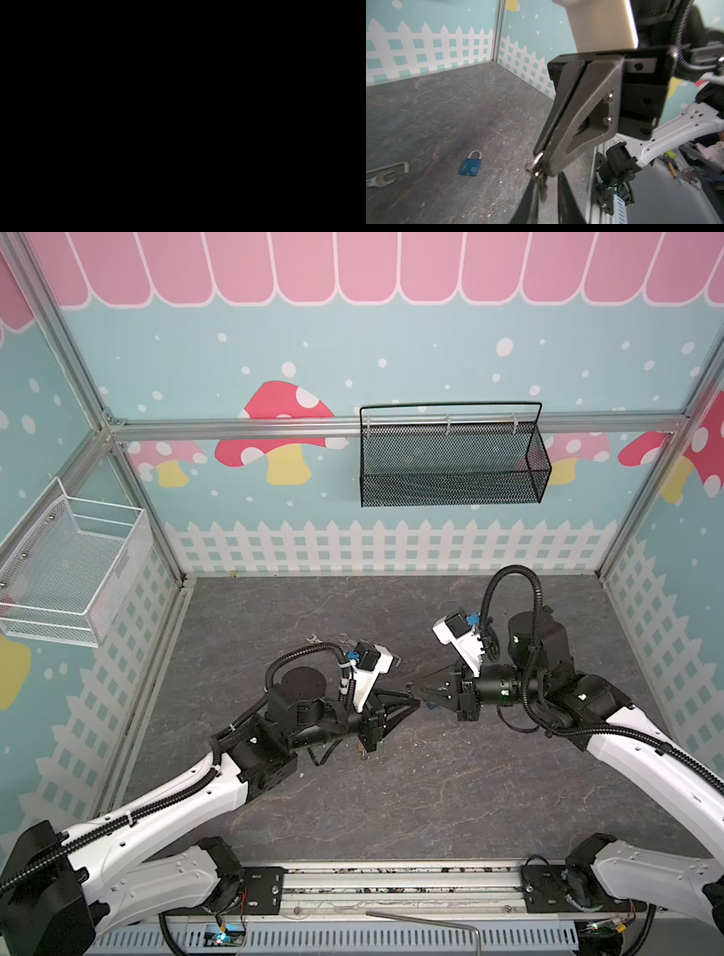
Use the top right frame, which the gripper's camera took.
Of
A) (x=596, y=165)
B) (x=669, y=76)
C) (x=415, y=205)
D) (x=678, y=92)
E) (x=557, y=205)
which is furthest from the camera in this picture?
(x=678, y=92)

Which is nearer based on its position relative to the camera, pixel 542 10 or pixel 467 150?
pixel 467 150

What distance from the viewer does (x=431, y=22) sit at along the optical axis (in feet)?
1.48

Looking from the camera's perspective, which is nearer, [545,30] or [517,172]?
[517,172]

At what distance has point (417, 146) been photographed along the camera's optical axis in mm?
305

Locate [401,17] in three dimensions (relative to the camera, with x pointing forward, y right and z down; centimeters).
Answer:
(38.3, -45.0, -25.9)

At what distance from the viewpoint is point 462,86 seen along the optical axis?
506 millimetres

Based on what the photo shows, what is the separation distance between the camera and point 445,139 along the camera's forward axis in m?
0.34

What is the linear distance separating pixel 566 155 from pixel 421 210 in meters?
0.33

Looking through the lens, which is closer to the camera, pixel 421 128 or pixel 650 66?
pixel 650 66

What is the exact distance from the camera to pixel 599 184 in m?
0.41

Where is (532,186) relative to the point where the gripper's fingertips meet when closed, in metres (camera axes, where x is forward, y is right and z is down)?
(-0.018, -0.008, -0.007)

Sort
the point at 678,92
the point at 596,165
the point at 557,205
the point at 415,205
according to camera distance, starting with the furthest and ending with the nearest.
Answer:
the point at 678,92 > the point at 596,165 > the point at 557,205 > the point at 415,205

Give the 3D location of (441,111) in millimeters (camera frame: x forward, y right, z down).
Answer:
(393, -335, 10)

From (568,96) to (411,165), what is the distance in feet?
1.28

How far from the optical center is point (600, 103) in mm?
96

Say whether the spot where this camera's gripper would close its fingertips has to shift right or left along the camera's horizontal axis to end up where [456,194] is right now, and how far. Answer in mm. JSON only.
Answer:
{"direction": "left", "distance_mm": 196}

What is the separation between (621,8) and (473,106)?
49.5cm

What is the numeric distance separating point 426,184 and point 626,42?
1.335ft

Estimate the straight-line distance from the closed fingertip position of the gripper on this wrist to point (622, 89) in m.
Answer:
0.09

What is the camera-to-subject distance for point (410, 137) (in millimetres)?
313

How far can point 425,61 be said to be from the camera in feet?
1.62

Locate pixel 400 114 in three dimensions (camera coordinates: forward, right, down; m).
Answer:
(0.341, -0.403, 0.017)

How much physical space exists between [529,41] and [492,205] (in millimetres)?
670

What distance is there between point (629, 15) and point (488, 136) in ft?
1.38

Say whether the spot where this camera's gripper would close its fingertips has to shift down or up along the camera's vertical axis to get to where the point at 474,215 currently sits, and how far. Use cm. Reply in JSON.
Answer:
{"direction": "down", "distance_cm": 15.8}

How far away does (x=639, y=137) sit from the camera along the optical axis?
4.24 inches
